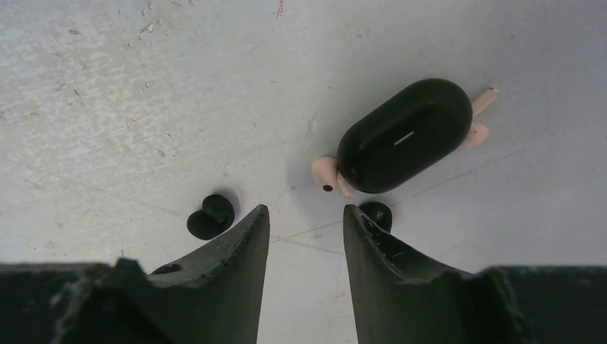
[request] Which way must you shift to be aligned with the black earbud near (x=210, y=216): left or right?
[reply] The black earbud near (x=210, y=216) lies to the gripper's left.
[request] If the hand keeps moving straight where it points, how far until the fingertips are level with the pale pink earbud near (x=326, y=174)?
[reply] The axial distance from the jaws to the pale pink earbud near (x=326, y=174) is 1.6 cm.
[request] Which way to the shut black case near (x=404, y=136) from the tool tip, left or right?
[reply] In the photo, the shut black case is found to the right of the gripper.
